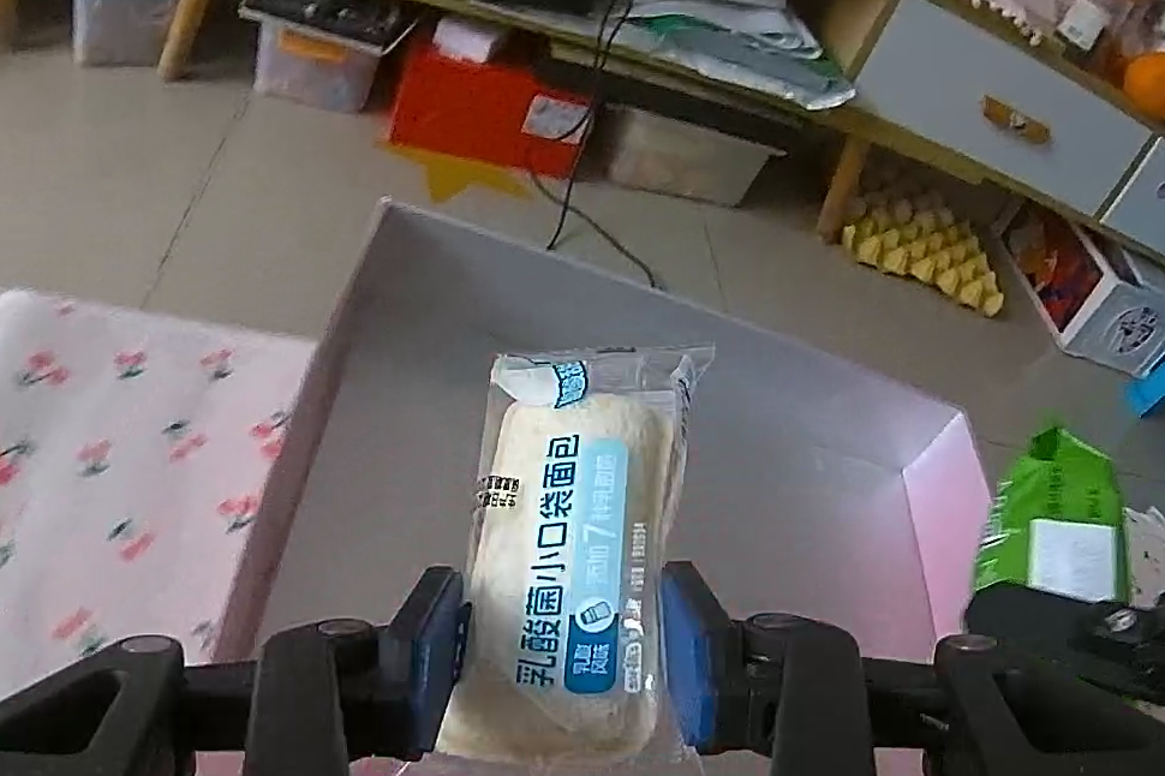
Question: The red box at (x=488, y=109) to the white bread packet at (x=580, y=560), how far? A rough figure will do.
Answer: 90 centimetres

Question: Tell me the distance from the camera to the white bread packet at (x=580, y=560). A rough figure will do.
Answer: 14 centimetres

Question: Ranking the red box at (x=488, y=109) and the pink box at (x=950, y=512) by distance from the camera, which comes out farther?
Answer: the red box

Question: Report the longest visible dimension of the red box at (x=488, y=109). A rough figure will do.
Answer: 22 centimetres

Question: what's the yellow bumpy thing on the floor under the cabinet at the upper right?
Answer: It looks like a stack of egg trays.

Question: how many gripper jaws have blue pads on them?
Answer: two

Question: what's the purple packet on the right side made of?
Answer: That packet is green, not purple; it looks like plastic.

